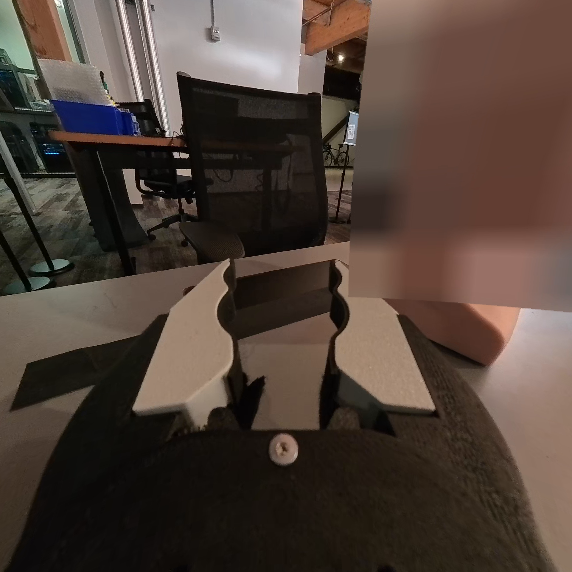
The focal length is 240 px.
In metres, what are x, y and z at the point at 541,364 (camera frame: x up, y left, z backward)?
(-0.075, -0.244, -0.230)

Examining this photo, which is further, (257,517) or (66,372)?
(66,372)

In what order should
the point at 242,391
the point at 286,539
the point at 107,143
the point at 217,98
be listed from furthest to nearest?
the point at 107,143 → the point at 217,98 → the point at 242,391 → the point at 286,539

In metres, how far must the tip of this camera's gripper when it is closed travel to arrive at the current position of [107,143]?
1.360

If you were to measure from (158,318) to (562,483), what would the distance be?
24.7cm

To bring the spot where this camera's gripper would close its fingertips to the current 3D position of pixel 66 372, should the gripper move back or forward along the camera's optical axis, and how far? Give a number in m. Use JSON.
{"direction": "forward", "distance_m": 0.043}

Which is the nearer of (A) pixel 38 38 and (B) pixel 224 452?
(B) pixel 224 452

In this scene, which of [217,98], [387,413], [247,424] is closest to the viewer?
[387,413]

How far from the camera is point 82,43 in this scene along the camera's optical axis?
2.382 m

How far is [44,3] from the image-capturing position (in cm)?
141.1

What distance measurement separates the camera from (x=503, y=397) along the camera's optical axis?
19.6cm

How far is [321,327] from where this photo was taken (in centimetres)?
26.0

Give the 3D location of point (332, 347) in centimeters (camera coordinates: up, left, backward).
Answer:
(-2.1, -1.6, -8.0)

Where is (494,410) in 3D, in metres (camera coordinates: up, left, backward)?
(-0.096, -0.161, -0.186)

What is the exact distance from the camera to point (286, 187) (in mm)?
792

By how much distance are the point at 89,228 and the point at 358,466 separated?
324.2 centimetres

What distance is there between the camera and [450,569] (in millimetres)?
37

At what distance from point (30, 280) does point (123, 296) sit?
1892 millimetres

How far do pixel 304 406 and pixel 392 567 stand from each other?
0.498 ft

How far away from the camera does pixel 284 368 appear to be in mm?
211

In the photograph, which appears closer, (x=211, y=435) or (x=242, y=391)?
(x=211, y=435)

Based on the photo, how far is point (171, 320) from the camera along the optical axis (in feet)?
0.291

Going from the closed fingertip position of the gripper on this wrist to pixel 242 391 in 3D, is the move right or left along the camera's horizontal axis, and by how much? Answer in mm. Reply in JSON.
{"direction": "left", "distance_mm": 35}

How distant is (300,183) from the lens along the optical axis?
2.667ft

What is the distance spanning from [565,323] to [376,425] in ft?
1.261

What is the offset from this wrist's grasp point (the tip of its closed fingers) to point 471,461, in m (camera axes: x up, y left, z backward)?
(-0.053, -0.040, 0.100)

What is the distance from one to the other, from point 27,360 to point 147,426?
23.8 cm
